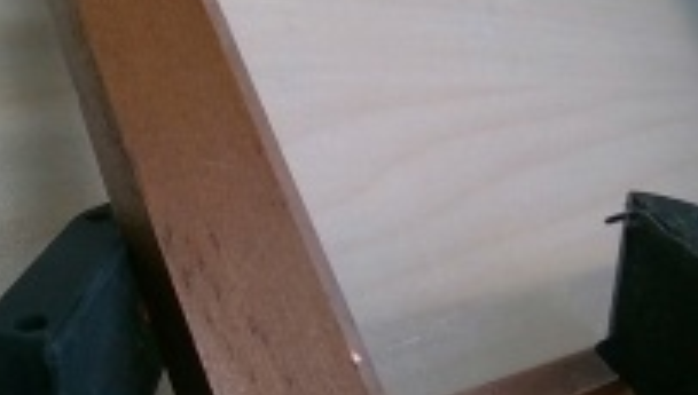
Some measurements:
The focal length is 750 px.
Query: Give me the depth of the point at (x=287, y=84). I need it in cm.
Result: 14.7cm
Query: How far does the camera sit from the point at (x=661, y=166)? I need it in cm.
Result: 21.6cm
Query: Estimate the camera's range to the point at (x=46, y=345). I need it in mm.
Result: 61mm
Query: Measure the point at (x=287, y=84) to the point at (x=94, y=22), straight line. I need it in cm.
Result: 7.1cm
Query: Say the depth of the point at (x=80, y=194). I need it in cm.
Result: 11.4cm
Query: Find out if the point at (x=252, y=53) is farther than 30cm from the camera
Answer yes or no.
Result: no
